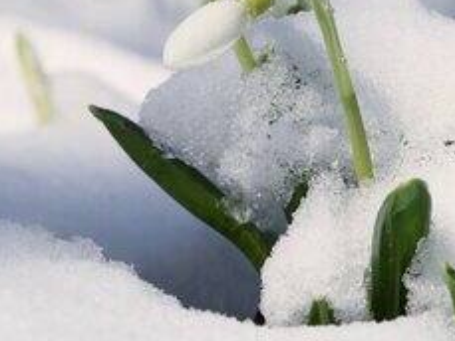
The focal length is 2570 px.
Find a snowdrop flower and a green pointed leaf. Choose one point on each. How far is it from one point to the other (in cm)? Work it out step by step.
Snowdrop flower: at (217, 26), depth ≈ 53.5 cm
Green pointed leaf: at (185, 187), depth ≈ 58.9 cm
Difference in the image plane ≈ 3.7 cm
Depth difference = 58.9 - 53.5 = 5.4 cm
Straight-line distance = √(difference in the image plane² + depth difference²) = √(3.7² + 5.4²) = 6.5 cm
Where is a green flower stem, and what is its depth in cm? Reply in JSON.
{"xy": [328, 42], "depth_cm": 55.2}
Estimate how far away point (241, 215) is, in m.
0.59
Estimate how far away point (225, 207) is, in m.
0.59
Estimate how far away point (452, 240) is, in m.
0.57
